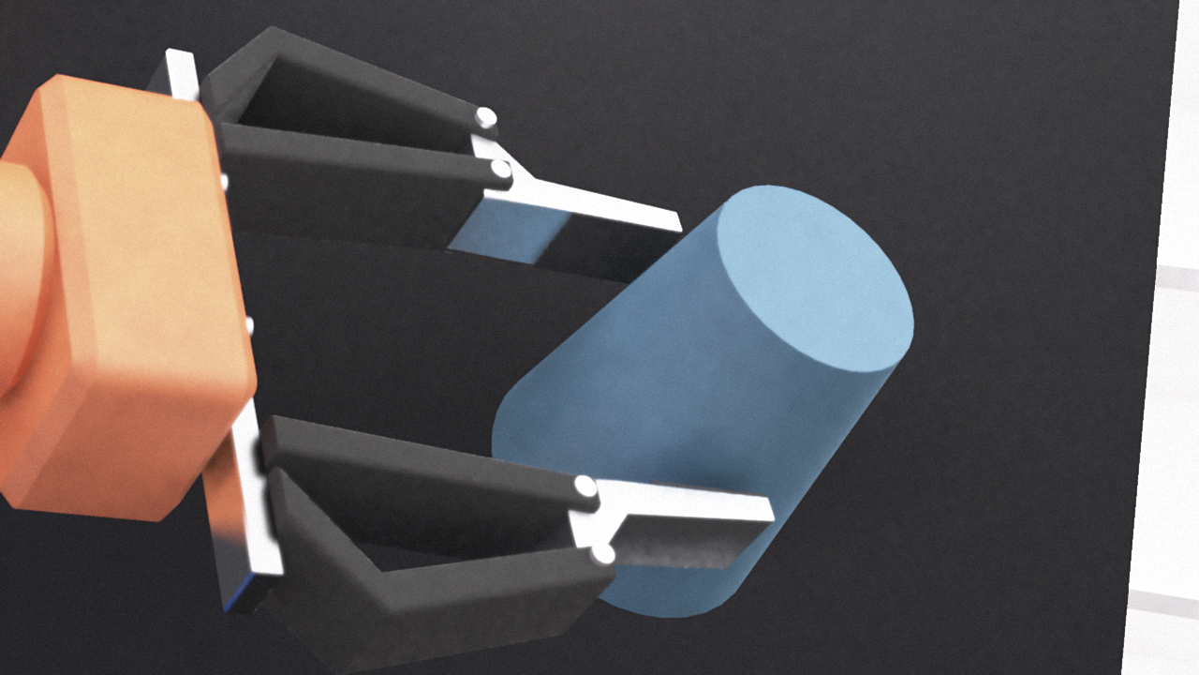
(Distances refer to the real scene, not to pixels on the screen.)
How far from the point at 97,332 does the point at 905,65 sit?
398mm

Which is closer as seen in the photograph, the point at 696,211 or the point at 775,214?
the point at 775,214

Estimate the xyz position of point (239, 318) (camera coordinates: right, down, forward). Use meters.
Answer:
(-0.064, -0.003, 0.407)

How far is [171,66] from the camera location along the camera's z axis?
1.515 ft

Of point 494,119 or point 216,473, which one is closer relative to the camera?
point 216,473

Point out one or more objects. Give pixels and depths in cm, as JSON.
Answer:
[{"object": "cup", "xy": [719, 374], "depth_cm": 46.3}]

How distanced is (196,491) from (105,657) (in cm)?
6.2

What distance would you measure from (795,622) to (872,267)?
1.138 feet

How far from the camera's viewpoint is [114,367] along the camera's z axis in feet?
1.270

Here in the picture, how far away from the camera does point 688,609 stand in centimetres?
50.6

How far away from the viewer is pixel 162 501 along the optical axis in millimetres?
419

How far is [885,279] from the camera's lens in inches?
19.06

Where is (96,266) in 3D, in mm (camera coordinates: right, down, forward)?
(-87, -12, 397)

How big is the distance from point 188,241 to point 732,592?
0.165m

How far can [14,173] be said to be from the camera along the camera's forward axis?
40.5 cm

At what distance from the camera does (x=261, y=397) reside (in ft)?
2.295

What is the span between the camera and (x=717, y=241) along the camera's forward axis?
18.22 inches

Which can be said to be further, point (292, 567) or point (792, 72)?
point (792, 72)
